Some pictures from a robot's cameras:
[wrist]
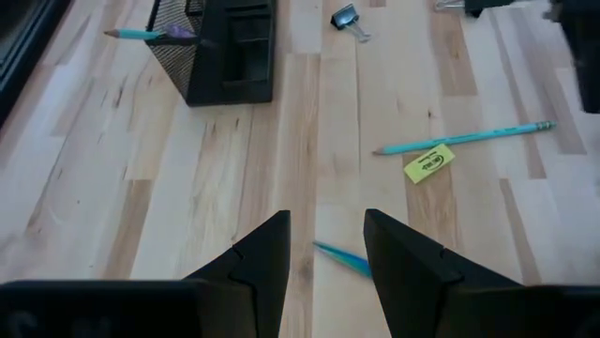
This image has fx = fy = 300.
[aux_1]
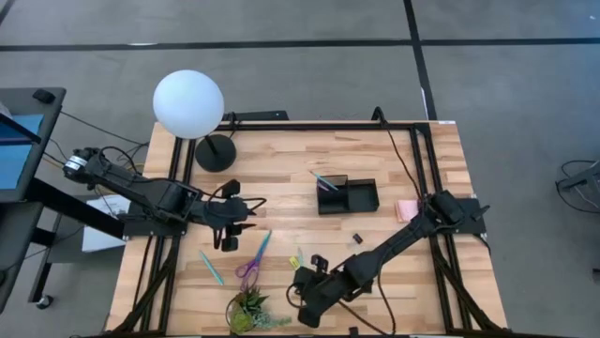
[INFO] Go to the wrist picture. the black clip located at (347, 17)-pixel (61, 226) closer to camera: Pixel (61, 226).
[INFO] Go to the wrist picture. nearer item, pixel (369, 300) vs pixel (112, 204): Pixel (369, 300).
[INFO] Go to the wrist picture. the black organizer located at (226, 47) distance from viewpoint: 348 millimetres.
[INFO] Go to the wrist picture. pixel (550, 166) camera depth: 295 millimetres.
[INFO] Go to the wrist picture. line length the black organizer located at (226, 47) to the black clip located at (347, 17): 165 millimetres.
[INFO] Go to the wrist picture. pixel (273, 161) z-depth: 326 millimetres.
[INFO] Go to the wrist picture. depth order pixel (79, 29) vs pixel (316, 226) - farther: Pixel (79, 29).
